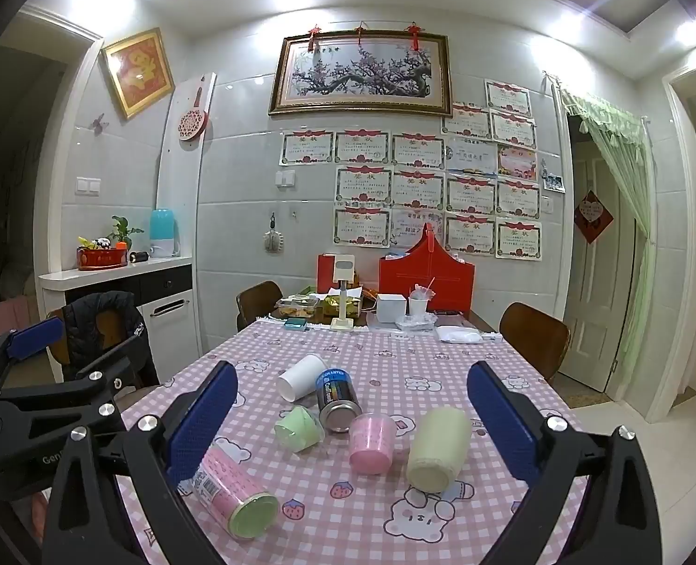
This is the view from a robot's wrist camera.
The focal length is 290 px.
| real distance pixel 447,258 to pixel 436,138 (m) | 0.63 |
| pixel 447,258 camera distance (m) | 1.14 |
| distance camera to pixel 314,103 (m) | 1.29 |
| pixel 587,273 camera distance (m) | 1.68 |
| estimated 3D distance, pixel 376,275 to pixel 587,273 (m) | 1.78 |
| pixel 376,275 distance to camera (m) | 1.40 |
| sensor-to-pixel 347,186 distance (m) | 1.35 |
